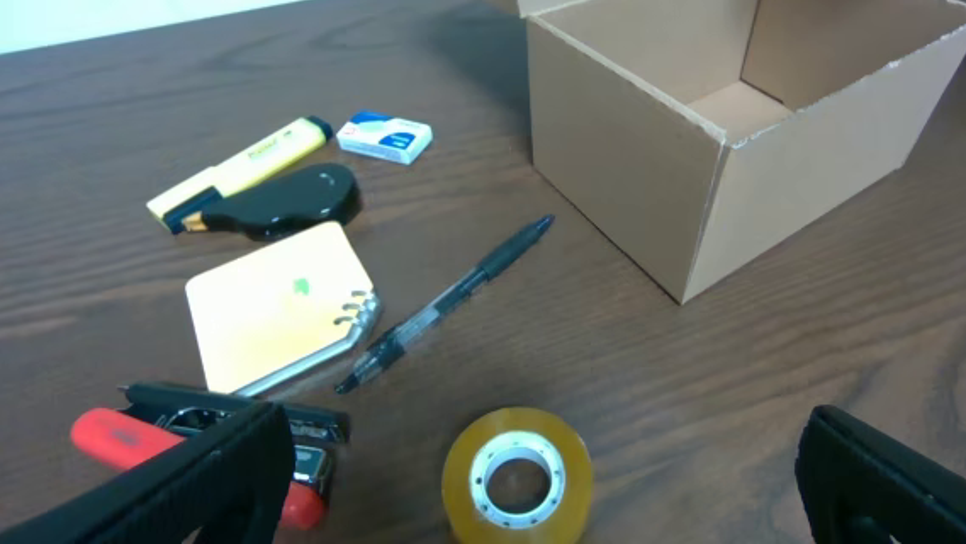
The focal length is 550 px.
Say whether the arm needs to shift left or right to align with the pen at (394, 342).
Answer: left
If I wanted my jaws lined up with the yellow highlighter, how far would I slide sideways? I need it in cm. No need to be exact.
Answer: 19 to the left
In this image, how far are the gripper's fingertips from the tape roll? I need it in cm. No need to be exact. Number only.
Answer: 13
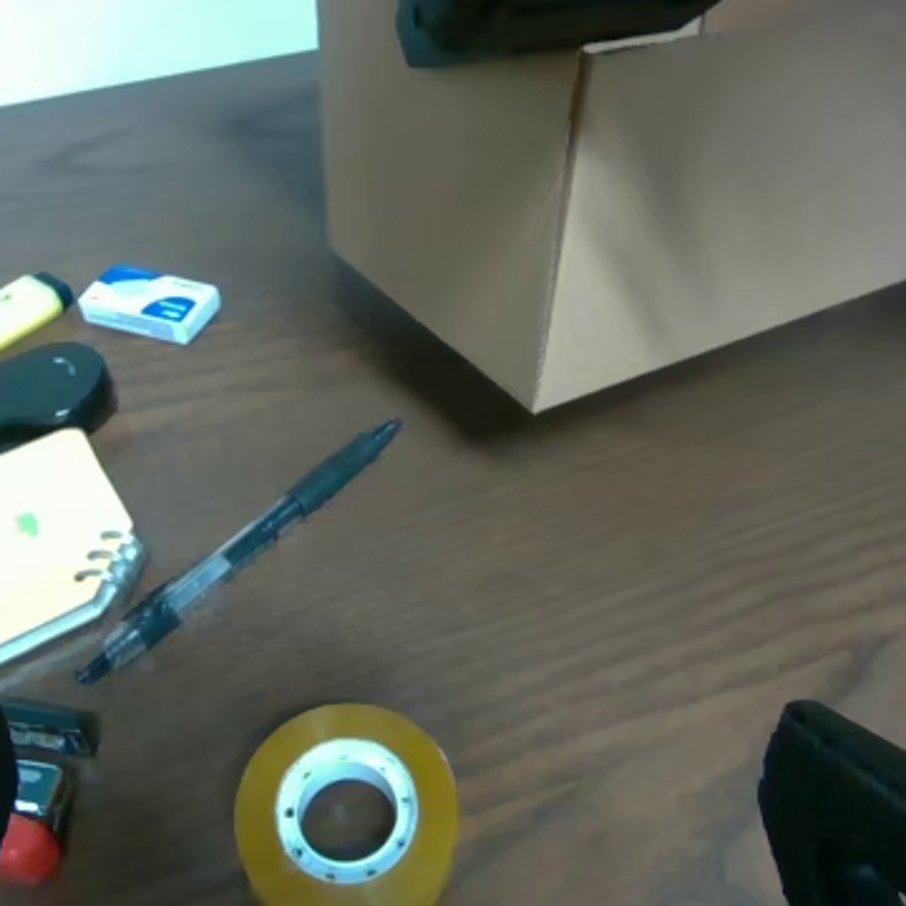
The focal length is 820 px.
Say whether the arm needs to shift left or right to align with the pen at (164, 605).
Answer: left
In this image, how far are the gripper's fingertips from the tape roll? I need it in cm. No need to be exact. Number only.
Answer: 13
